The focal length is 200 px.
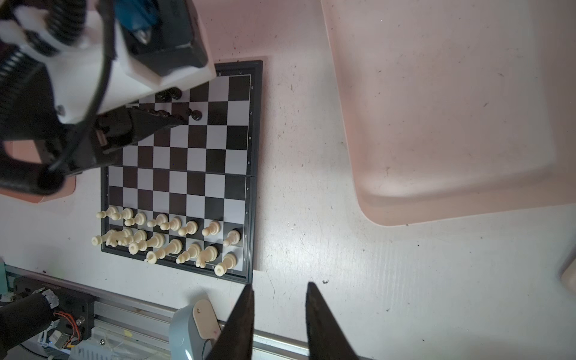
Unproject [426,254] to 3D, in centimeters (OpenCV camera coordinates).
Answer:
(15.8, 7.5, 21.3)

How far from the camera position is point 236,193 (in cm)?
24.5

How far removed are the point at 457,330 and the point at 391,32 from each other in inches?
11.75

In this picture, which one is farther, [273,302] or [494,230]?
[273,302]

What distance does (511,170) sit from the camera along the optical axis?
0.19 m

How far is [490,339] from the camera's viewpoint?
202 mm

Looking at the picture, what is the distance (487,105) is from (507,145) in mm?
39

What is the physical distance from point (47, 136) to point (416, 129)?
305 millimetres

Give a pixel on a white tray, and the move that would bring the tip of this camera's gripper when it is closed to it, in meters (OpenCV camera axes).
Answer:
(436, 109), offset (0.161, -0.117, 0.108)

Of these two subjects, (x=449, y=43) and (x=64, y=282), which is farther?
(x=64, y=282)

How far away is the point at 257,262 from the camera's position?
26.4cm

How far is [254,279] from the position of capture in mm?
266

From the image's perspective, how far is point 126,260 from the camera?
325mm

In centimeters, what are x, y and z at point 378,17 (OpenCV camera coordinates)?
(10.6, -16.1, 21.3)

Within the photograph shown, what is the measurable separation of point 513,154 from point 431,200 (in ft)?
0.26

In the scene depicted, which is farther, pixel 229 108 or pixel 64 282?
pixel 64 282

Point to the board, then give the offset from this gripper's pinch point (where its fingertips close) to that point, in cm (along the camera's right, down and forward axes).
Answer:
[187,161], offset (-11.6, -7.2, 16.7)

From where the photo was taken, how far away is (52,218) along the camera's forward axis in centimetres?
36.8

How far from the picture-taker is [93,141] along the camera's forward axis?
0.12 metres
